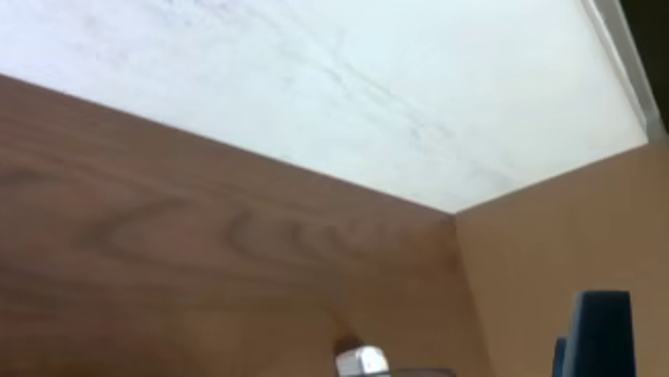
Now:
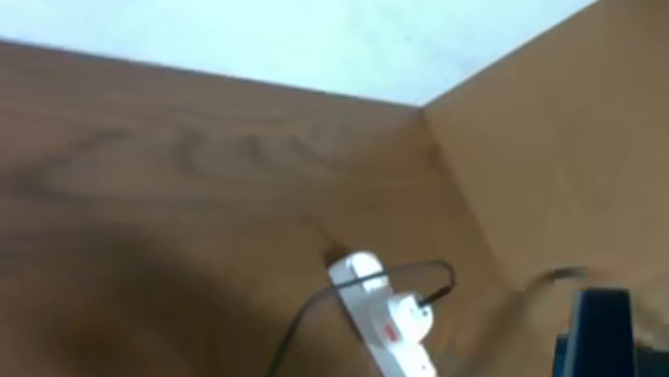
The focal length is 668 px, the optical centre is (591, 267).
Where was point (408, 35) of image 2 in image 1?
[456, 153]
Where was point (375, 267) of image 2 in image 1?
[381, 364]
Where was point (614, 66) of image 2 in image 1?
[640, 210]
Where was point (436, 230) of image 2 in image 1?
[443, 335]
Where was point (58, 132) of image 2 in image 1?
[130, 194]
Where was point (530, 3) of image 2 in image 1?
[573, 142]
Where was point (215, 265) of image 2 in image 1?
[235, 338]
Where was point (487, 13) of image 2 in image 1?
[533, 145]
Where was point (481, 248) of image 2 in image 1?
[482, 359]
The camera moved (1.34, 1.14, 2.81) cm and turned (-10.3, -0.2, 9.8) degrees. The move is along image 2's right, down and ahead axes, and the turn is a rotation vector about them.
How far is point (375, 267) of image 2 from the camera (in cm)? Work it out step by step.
In image 1: (381, 364)
Lens distortion: small
With the camera's turn undone = (381, 364) rotated by (10.3, 0.2, -9.8) degrees = (396, 277)
Shift in x = 396 - 375 = 21 px
Pixels from centre = 396 - 591 = -195 px
Depth = (focal length * move right - pixels from centre * move ahead) / shift = (668 * 1.34 - (-195) * 2.81) / 21 = (895.12 - (-547.95)) / 21 = 1443.07 / 21 = 68.7 cm
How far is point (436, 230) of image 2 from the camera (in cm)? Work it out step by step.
In image 1: (443, 335)
Lens distortion: small
With the camera's turn undone = (443, 335) rotated by (10.3, 0.2, -9.8) degrees = (450, 239)
Shift in x = 450 - 436 = 14 px
Pixels from centre = 450 - 591 = -141 px
Depth = (focal length * move right - pixels from centre * move ahead) / shift = (668 * 1.34 - (-141) * 2.81) / 14 = (895.12 - (-396.21)) / 14 = 1291.33 / 14 = 92.2 cm
